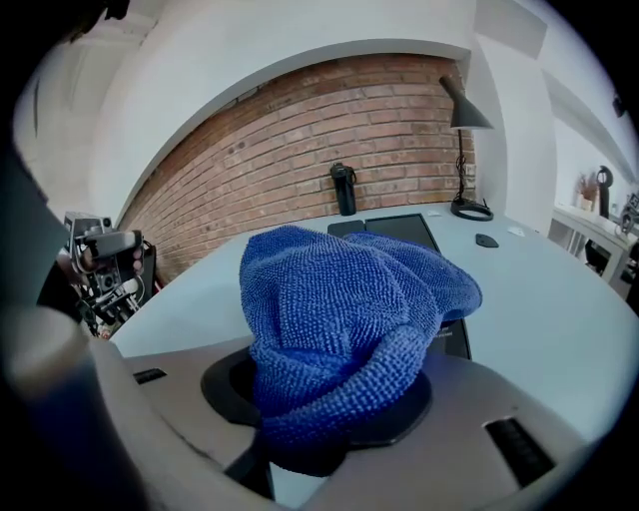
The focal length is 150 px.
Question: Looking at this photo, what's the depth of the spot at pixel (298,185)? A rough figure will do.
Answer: The depth of the spot at pixel (298,185) is 0.65 metres.

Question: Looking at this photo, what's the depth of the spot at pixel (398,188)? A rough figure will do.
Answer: The depth of the spot at pixel (398,188) is 0.57 metres.

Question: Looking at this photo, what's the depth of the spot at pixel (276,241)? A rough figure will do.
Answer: The depth of the spot at pixel (276,241) is 0.09 metres.

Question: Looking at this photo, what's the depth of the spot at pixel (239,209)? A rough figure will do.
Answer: The depth of the spot at pixel (239,209) is 0.76 metres.

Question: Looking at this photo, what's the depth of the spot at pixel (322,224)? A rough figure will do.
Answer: The depth of the spot at pixel (322,224) is 0.59 metres.

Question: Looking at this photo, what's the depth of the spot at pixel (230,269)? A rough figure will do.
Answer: The depth of the spot at pixel (230,269) is 0.40 metres.

